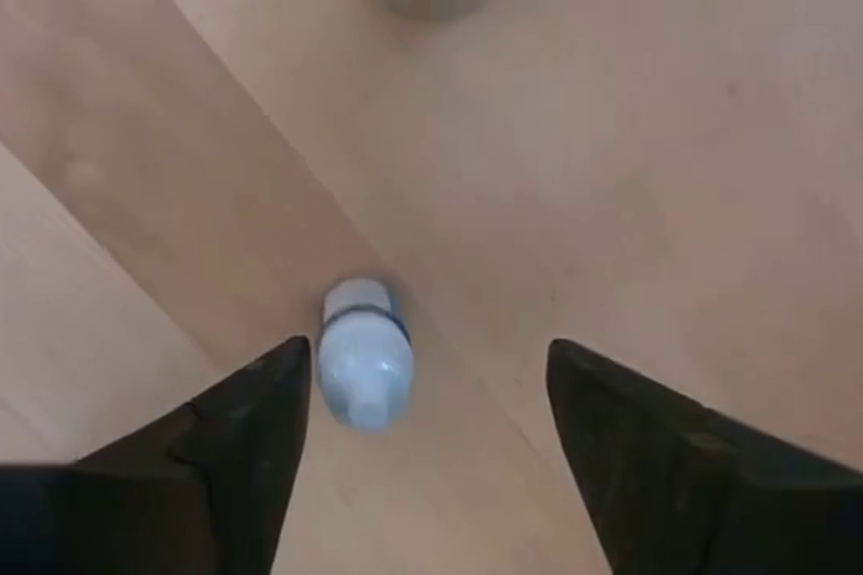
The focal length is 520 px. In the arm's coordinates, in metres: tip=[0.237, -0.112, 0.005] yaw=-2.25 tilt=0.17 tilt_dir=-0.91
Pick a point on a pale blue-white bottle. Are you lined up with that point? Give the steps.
Pale blue-white bottle: at (360, 355)
Going straight down, the gripper lands at: (423, 346)
Error right in the picture ~ -0.015 m
Error up in the picture ~ 0.011 m
Picture right, in the arm's axes = (cos(yaw), sin(yaw)) = (cos(-2.25), sin(-2.25)) = (-0.628, -0.778)
Picture up, in the arm's axes = (-sin(yaw), cos(yaw)) = (0.778, -0.628)
Move = error right * picture right + error up * picture up = -0.015 * (-0.628, -0.778) + 0.011 * (0.778, -0.628) = (0.018, 0.005) m
Target = tip + move = (0.237, -0.112) + (0.018, 0.005) = (0.255, -0.107) m
Length of the move = sqrt(0.018**2 + 0.005**2) = 0.019 m
Lined up (within 0.02 m)? 0.019 < 0.02, so yes
